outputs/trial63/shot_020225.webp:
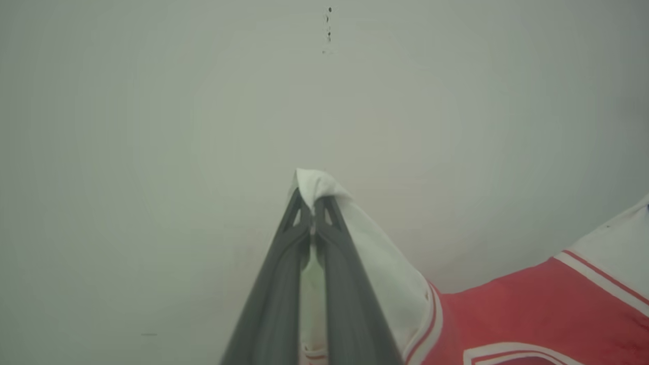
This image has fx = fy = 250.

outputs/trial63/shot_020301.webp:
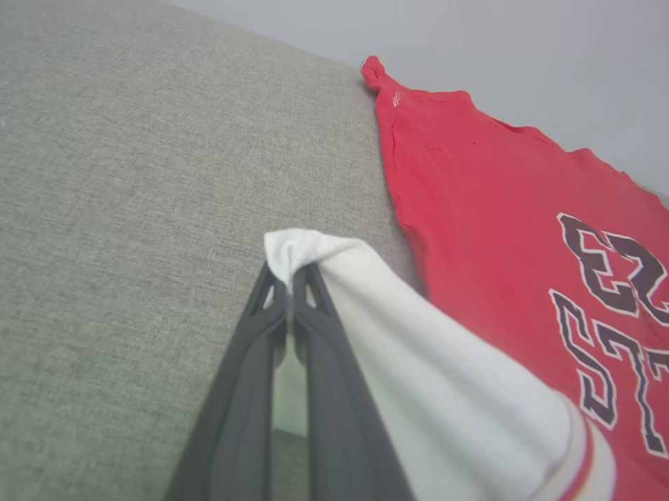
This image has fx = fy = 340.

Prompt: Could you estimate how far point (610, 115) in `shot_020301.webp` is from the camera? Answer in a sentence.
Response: That's 21.8 inches.

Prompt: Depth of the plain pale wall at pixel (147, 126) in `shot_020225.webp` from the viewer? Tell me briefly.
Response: Estimated at 10.4 inches.

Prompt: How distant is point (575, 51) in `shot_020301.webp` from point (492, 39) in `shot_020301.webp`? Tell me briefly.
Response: Around 4.8 inches.

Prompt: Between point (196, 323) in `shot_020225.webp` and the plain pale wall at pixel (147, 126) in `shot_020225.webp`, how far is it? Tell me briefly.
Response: roughly 9.5 inches

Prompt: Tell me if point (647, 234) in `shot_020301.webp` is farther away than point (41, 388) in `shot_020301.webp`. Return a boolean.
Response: True

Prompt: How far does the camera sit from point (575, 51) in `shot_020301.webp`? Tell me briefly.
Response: Looks like 19.1 inches.

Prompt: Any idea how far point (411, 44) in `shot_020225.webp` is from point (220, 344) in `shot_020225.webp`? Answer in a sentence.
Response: The distance is about 18.4 inches.

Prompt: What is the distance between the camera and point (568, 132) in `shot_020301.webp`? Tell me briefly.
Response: Looks like 22.8 inches.

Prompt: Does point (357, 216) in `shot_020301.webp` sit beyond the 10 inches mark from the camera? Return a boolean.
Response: False

